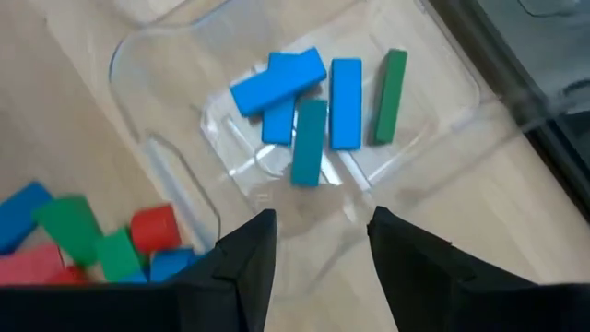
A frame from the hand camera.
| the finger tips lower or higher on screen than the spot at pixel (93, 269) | Higher. |
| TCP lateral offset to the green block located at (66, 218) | Left 8.0 inches. |
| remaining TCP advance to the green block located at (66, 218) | 4.7 inches. |
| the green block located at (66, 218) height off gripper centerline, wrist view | Down 2.8 inches. |
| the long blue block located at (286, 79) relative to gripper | Left 0.8 inches, up 1.5 inches and forward 6.0 inches. |
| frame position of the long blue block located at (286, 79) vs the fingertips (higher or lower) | Higher. |
